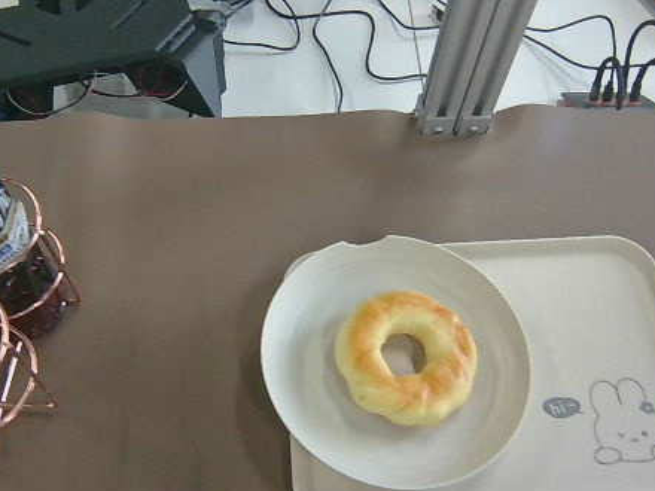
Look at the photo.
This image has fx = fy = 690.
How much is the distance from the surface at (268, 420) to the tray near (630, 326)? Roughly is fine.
Approximately 30 centimeters.
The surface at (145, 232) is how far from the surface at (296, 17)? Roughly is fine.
Approximately 43 centimeters.
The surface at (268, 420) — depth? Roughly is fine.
Approximately 51 centimeters.
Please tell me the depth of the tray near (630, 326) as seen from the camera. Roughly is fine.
Approximately 57 centimeters.
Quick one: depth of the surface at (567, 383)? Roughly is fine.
Approximately 54 centimeters.
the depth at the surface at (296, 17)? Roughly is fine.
Approximately 90 centimeters.
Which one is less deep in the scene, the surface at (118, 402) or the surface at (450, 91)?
The surface at (118, 402).
